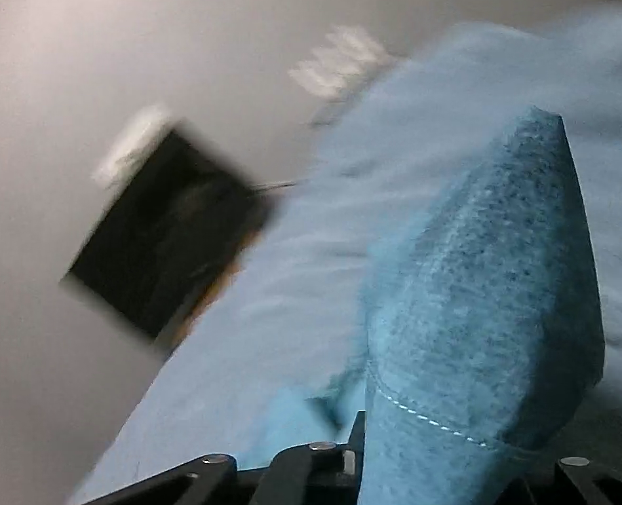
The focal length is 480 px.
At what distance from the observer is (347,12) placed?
1.963 meters

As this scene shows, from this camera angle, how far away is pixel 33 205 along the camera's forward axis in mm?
1992

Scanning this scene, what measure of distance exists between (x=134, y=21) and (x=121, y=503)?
2.233 metres

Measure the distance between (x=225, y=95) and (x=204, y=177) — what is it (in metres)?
0.363

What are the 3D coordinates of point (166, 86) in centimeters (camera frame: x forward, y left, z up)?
(195.4, 62.9, 71.4)

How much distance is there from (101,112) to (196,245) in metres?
0.736

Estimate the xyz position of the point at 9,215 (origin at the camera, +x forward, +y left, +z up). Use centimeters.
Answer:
(199.2, 142.9, 21.5)

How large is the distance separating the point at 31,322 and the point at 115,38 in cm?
134.1

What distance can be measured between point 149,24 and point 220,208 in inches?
35.13

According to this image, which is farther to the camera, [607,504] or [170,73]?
[170,73]

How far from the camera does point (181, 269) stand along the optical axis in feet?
6.665

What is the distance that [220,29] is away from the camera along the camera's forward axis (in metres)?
1.927

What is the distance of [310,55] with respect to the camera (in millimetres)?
1987

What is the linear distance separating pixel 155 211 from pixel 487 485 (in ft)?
6.663

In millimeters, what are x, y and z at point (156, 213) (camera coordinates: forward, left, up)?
(1969, 645, 172)

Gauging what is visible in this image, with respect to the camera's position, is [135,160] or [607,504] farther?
[135,160]

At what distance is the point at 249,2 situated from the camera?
1.916 m

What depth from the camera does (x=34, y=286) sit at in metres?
2.053

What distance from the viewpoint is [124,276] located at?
1999mm

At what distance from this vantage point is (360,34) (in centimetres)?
198.8
